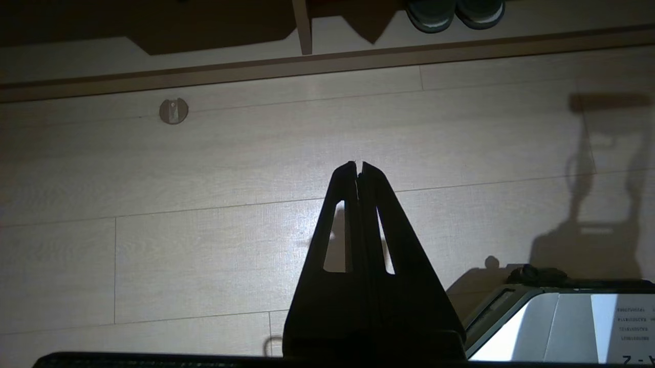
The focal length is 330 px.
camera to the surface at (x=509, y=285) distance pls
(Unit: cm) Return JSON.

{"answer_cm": 42.4}

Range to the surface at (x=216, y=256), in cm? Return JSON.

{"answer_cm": 62.5}

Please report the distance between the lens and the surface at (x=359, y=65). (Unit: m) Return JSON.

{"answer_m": 0.648}

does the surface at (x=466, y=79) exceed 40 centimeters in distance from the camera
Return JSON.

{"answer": true}

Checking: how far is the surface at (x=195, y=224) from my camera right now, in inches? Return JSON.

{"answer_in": 25.0}

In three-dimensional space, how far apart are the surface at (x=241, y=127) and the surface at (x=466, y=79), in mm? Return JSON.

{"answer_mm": 456}

